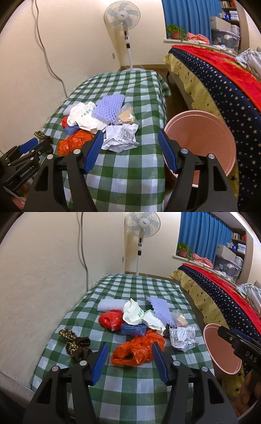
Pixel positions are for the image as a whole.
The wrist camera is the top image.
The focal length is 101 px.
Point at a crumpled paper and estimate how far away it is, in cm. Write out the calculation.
Location: (121, 137)
Opposite edges: (119, 124), (120, 152)
Span in the image = √((120 - 119)² + (152 - 124)²) = 28 px
Real span ≈ 6.4 cm
Distance from the camera = focal length · real span / span in the image = 101 · 6.4 / 28 = 23.1 cm
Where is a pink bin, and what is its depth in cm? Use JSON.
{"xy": [200, 143], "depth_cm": 32.1}
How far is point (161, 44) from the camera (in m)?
1.26
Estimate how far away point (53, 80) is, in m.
0.38
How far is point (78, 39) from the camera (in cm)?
51.6
